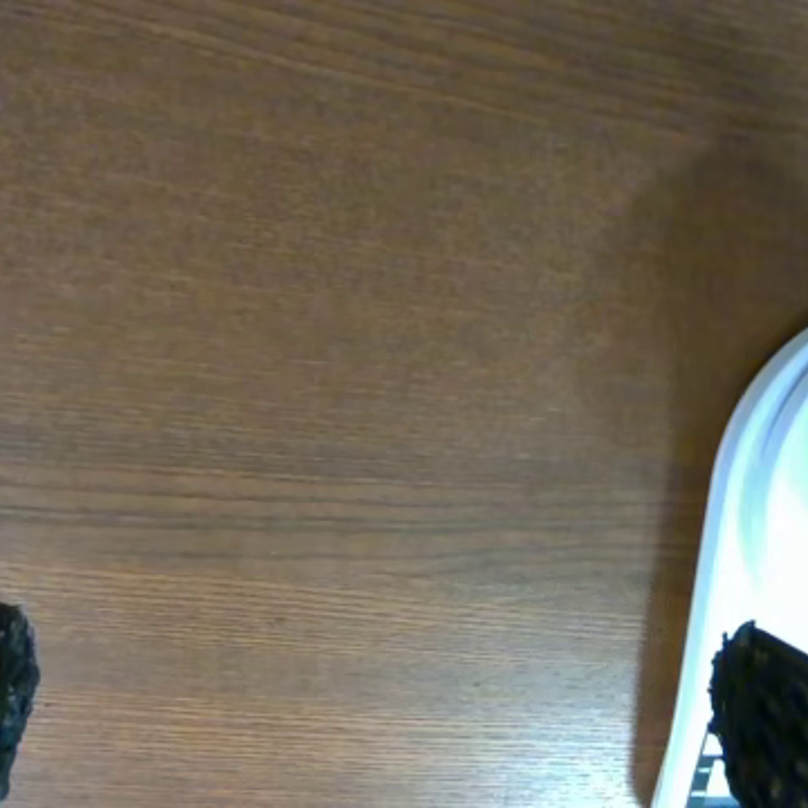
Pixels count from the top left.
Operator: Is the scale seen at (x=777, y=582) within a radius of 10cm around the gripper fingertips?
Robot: nope
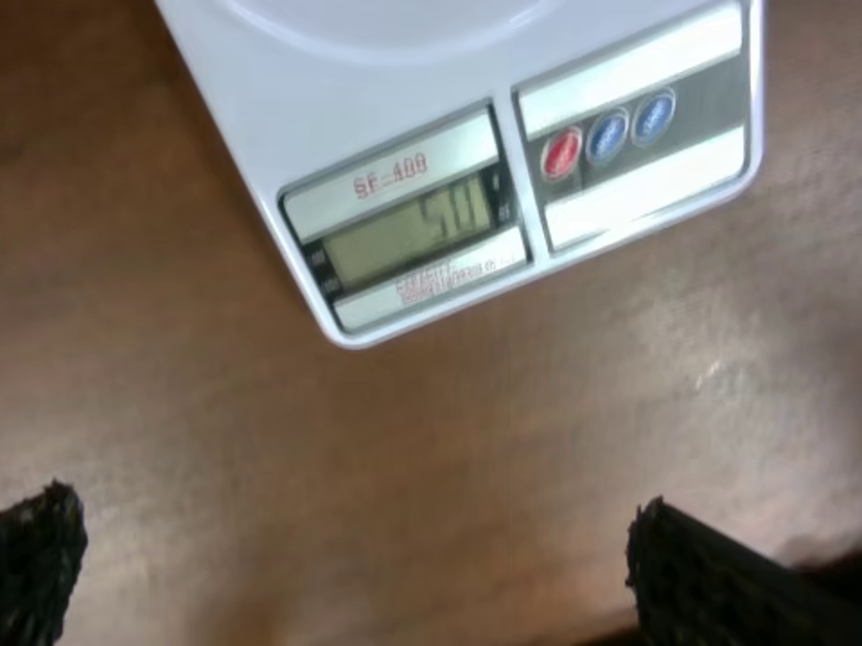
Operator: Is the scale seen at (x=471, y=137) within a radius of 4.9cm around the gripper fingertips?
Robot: nope
